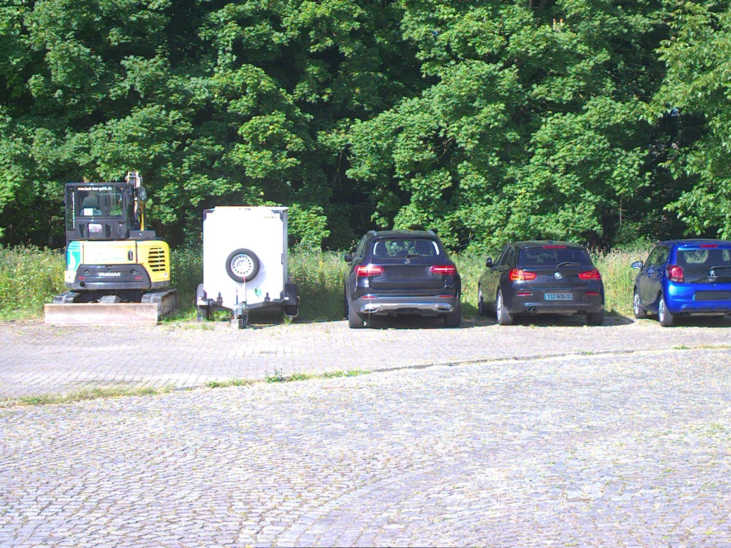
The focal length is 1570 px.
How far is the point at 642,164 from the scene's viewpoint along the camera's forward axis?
38569mm

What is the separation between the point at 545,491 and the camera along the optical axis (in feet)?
31.0

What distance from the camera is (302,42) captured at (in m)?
42.4

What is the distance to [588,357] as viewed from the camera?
20.6 m

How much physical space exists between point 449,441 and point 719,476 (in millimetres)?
2529

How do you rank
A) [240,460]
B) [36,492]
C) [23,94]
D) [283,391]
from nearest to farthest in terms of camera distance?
[36,492] → [240,460] → [283,391] → [23,94]

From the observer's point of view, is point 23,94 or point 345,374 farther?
point 23,94

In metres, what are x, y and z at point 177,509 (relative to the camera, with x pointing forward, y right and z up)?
(8.91, -1.07, -1.33)

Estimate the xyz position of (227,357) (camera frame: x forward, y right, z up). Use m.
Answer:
(21.25, -1.87, -1.12)

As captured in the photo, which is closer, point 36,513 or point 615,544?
point 615,544

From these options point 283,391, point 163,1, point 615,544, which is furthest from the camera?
point 163,1

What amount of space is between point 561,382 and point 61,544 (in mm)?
9443

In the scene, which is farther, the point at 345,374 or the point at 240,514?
the point at 345,374

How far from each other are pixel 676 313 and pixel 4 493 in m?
18.3

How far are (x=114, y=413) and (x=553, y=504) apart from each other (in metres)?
6.23

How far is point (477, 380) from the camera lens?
55.6 ft

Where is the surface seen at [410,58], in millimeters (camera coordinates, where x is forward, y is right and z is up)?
(46601, 1331, 6373)

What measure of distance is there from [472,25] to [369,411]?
25979mm

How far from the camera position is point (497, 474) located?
10.3 meters

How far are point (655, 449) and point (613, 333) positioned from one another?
45.3 feet

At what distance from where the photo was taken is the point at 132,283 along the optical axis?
28.2 m

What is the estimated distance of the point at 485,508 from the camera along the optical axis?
8802 millimetres

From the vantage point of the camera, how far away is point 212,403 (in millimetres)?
15152
